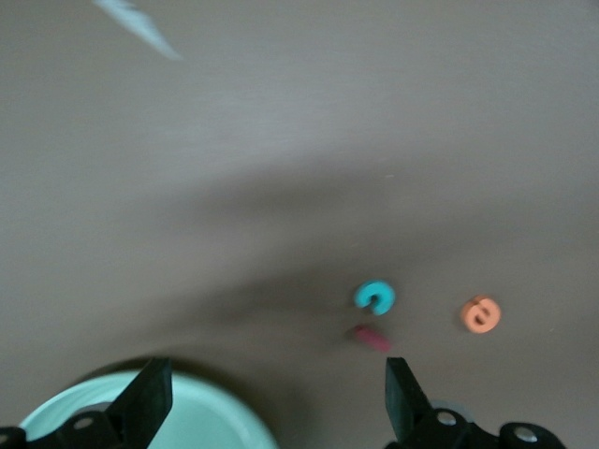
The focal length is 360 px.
Q1. Which is nearer to us in this shot, pixel column 315, row 387 or pixel column 123, row 404?
A1. pixel column 123, row 404

Q2. the camera and pixel column 462, row 328 less than 0.5 metres apart?
A2. yes

Q3. What's the length of the vector from pixel column 517, row 268 to pixel column 272, row 249?
A3. ~0.181 metres

Q4. Find the depth of pixel column 83, row 310.
A4. ~0.251 metres

Q5. How far into the scene is pixel column 272, row 249, counting from the camera?
A5. ~0.252 metres

